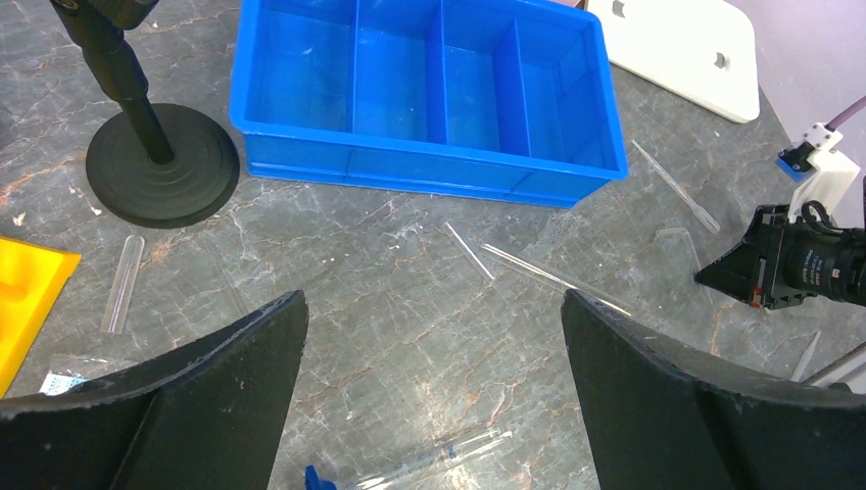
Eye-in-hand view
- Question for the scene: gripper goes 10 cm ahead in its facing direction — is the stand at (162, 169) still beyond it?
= yes
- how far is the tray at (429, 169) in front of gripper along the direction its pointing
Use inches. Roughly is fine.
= 9
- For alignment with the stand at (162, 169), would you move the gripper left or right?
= left
